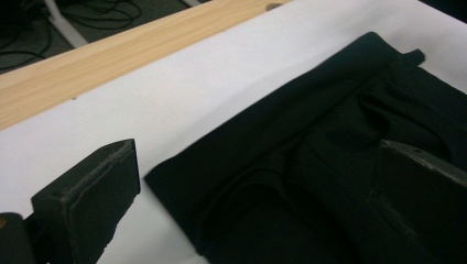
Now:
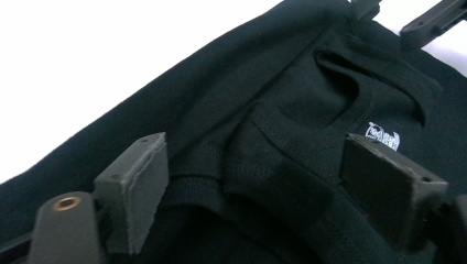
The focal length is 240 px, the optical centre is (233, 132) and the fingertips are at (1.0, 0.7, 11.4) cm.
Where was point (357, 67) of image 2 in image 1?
[392, 111]
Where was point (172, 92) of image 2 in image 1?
[255, 119]
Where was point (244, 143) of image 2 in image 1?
[300, 154]
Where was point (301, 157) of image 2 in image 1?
[338, 167]
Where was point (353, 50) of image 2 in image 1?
[391, 96]
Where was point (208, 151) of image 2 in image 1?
[277, 157]
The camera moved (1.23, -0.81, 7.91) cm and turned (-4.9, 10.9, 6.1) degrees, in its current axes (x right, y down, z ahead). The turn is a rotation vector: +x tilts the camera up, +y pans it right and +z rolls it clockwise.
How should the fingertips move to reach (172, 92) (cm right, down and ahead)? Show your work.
Same point in image 1: (255, 119)
Lens distortion: small
Without the rotation = (255, 119) rotated by (4.9, -10.9, -6.1) degrees = (207, 98)
Shift in x = 207 - 172 = 35 px
Pixels from centre = 207 - 233 = -26 px
Depth = (focal length * move right - pixels from centre * move ahead) / shift = (240 * 1.23 - (-26) * 7.91) / 35 = (295.2 - (-205.66)) / 35 = 500.86 / 35 = 14.3 cm
Right of the camera = (x - centre x) * depth / focal length = (172 - 233) * 14.3 / 240 = -3.6 cm
Down from the camera = (y - centre y) * depth / focal length = (92 - 132) * 14.3 / 240 = -2.4 cm
From the fingertips = (right, down, depth) - fingertips = (-3.6, -2.4, 14.3) - (1.0, 0.7, 11.4) = (-4.6, -3.1, 2.9) cm
Between the fingers? no
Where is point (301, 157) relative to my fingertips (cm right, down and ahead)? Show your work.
Same point in image 1: (338, 167)
Lens distortion: small
Without the rotation = (338, 167) rotated by (4.9, -10.9, -6.1) degrees = (289, 137)
Shift in y = 137 - 157 = -20 px
Pixels from centre = 137 - 132 = 5 px
Depth = (focal length * move down - pixels from centre * move ahead) / shift = (240 * (-0.81) - 5 * 7.91) / (-20) = (-194.4 - 39.55) / (-20) = -233.95 / (-20) = 11.7 cm
Right of the camera = (x - centre x) * depth / focal length = (301 - 233) * 11.7 / 240 = 3.3 cm
Down from the camera = (y - centre y) * depth / focal length = (157 - 132) * 11.7 / 240 = 1.2 cm
From the fingertips = (right, down, depth) - fingertips = (3.3, 1.2, 11.7) - (1.0, 0.7, 11.4) = (2.3, 0.5, 0.3) cm
Between the fingers? maybe
